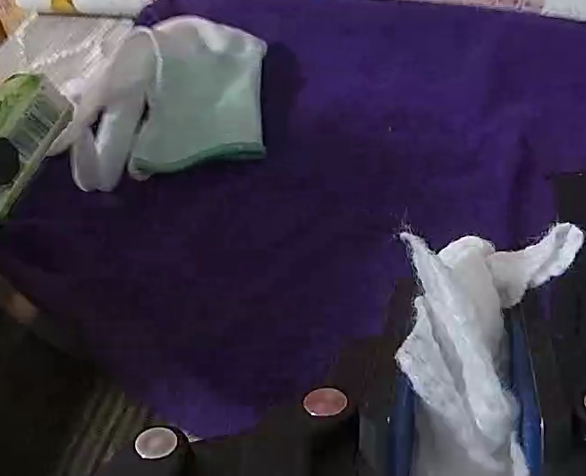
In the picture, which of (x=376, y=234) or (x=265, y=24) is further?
(x=265, y=24)

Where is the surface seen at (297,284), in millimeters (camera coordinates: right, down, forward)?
(1, 19, 233)

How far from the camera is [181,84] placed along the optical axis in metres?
0.275

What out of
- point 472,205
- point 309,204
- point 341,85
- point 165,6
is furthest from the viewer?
point 165,6

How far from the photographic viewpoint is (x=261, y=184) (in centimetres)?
26.8

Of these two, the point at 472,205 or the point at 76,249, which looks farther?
the point at 76,249

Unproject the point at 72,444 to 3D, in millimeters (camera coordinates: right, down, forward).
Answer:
(-115, 101, 245)

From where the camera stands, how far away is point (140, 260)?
10.59 inches

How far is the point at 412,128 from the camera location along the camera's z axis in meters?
0.250

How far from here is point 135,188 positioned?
296 millimetres

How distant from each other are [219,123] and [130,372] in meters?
0.133

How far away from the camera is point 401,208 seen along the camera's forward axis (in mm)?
234

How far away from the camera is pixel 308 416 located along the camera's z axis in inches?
3.08

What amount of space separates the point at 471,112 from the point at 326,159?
7.3 cm

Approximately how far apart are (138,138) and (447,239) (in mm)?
165

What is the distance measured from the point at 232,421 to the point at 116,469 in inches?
5.09

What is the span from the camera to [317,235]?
0.243 metres
